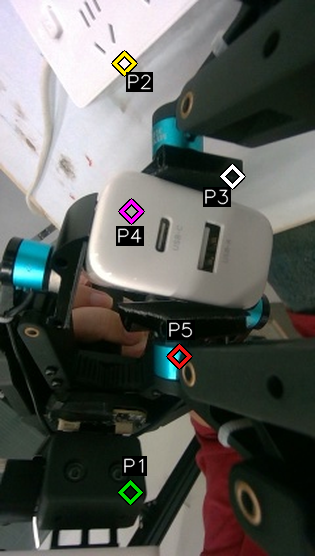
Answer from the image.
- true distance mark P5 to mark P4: 1.8 in.
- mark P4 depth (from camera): 3.3 in.
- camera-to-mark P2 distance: 6.2 in.
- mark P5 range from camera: 3.3 in.
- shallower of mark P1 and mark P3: Mark P3.
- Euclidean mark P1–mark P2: 8.5 in.
